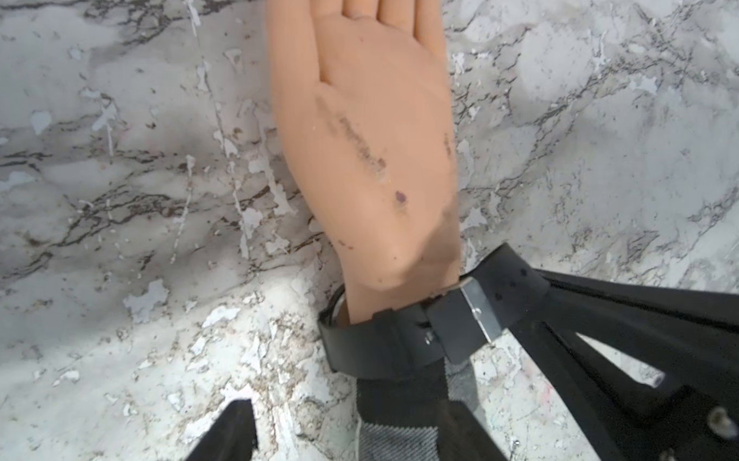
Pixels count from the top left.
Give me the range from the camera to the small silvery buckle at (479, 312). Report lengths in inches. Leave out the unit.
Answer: 4.9
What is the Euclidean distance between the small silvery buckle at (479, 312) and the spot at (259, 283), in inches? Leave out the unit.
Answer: 3.5
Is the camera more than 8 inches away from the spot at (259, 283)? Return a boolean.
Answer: False
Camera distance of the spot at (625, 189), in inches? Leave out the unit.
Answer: 10.8
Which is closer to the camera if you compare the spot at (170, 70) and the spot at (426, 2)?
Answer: spot at (170, 70)
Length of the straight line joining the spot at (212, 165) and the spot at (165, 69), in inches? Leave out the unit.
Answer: 1.5
